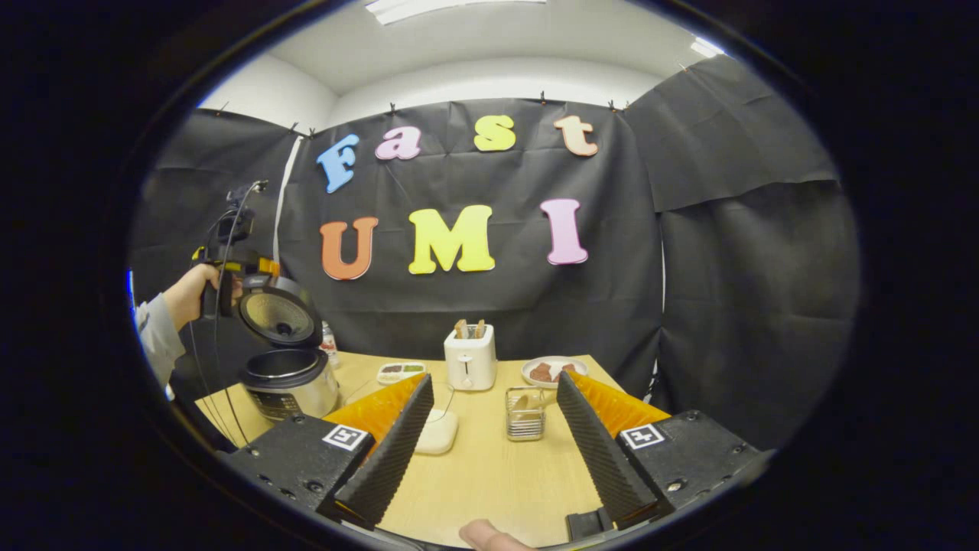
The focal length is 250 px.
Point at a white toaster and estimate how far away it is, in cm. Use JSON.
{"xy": [470, 353], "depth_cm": 60.7}
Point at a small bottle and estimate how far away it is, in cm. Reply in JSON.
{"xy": [327, 345], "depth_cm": 68.0}
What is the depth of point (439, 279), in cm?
98.1
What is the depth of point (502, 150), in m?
0.991
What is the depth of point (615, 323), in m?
0.920
